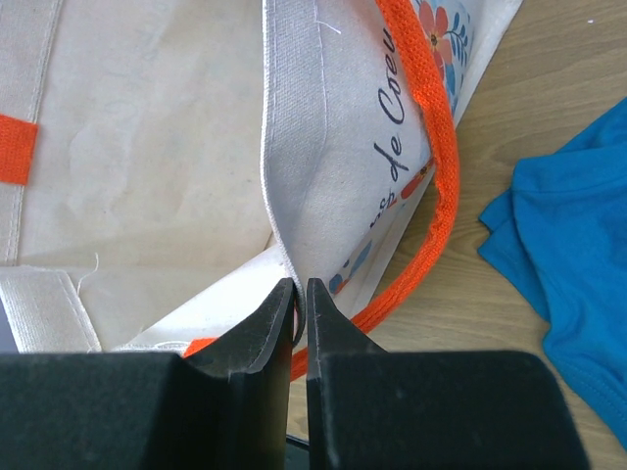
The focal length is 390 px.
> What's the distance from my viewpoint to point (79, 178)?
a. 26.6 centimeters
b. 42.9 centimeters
a
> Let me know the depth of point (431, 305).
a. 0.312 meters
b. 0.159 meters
a
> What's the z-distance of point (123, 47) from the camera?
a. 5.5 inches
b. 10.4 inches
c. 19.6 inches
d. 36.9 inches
b
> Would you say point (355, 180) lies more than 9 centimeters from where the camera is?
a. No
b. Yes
b
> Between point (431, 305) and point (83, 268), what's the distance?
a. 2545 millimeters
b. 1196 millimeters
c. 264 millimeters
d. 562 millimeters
c
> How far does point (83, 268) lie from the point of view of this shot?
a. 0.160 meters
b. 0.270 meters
b
